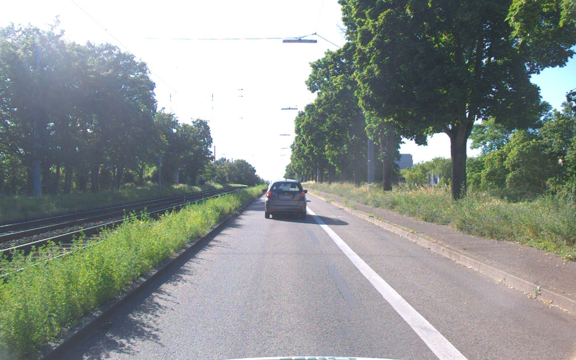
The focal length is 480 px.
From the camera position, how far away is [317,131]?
4341 cm

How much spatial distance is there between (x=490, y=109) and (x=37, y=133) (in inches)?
1261

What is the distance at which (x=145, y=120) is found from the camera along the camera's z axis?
48.9 metres

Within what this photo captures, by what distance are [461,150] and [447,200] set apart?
199 centimetres

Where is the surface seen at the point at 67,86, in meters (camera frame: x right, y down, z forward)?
(-19.04, -7.27, 40.92)

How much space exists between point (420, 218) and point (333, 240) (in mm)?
6133

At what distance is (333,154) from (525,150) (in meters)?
21.5

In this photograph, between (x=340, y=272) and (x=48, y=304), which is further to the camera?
(x=340, y=272)

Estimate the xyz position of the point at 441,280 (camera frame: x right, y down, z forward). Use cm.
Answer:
(238, 158, 776)

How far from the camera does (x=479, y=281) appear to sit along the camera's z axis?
25.3 feet

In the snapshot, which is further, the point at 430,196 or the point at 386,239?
the point at 430,196

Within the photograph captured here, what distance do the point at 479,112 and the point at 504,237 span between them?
234 inches

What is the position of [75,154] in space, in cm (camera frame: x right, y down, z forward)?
(-1672, -165, 3733)

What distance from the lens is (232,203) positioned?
20.2m

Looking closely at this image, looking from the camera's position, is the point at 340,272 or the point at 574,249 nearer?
the point at 340,272

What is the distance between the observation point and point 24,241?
12.0 metres

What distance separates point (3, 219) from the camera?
55.6 ft

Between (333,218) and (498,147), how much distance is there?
1992 inches

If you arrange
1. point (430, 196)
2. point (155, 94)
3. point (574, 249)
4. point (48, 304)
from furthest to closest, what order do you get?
point (155, 94) > point (430, 196) > point (574, 249) > point (48, 304)

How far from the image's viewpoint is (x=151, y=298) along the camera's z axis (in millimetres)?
6210

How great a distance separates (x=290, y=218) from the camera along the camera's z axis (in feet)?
63.1

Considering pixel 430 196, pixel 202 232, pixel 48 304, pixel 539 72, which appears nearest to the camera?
pixel 48 304

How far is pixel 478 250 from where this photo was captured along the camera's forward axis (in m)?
10.1
